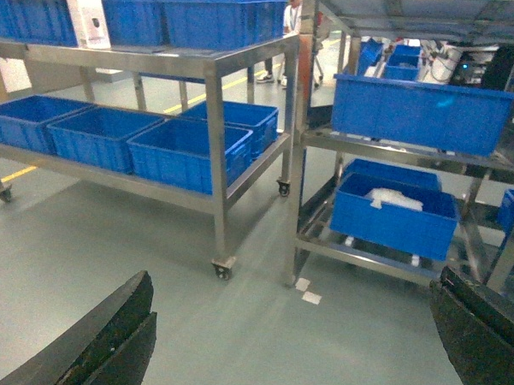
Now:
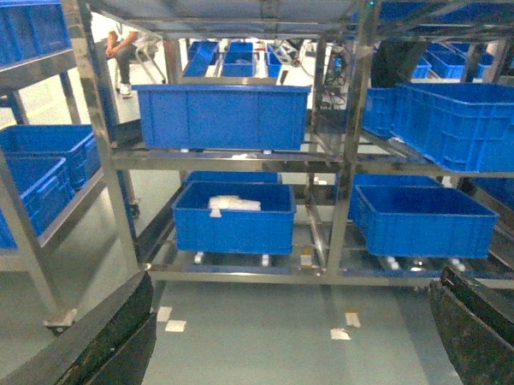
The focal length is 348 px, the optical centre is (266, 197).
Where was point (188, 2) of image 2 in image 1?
[410, 2]
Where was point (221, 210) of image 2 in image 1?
[382, 202]
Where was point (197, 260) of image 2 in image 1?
[347, 243]
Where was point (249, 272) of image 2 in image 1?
[395, 266]
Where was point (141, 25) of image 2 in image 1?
[344, 21]
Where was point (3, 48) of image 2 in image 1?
[236, 36]
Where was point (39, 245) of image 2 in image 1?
[226, 196]
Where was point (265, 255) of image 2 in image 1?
[415, 255]
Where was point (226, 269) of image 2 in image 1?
[373, 257]
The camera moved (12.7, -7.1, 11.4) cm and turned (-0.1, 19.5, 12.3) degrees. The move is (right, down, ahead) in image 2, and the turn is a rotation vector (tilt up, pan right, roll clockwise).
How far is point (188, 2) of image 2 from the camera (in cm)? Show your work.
In image 1: (410, 2)
Lens distortion: small
With the camera's turn undone = (410, 2) rotated by (0.1, -19.5, -12.3) degrees = (244, 0)
Shift in x = 244 - 188 = 56 px
Pixels from centre = 244 - 266 = -22 px
Depth = (focal length * move right - pixels from centre * move ahead) / shift = (348 * 12.7 - (-22) * 11.4) / 56 = (4419.6 - (-250.8)) / 56 = 4670.4 / 56 = 83.4 cm
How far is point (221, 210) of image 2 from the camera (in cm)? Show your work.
In image 1: (382, 202)
Lens distortion: small
With the camera's turn undone = (382, 202) rotated by (0.1, -19.5, -12.3) degrees = (259, 190)
Shift in x = 259 - 221 = 38 px
Pixels from centre = 259 - 266 = -7 px
Depth = (focal length * move right - pixels from centre * move ahead) / shift = (348 * 12.7 - (-7) * 11.4) / 38 = (4419.6 - (-79.8)) / 38 = 4499.4 / 38 = 118.4 cm
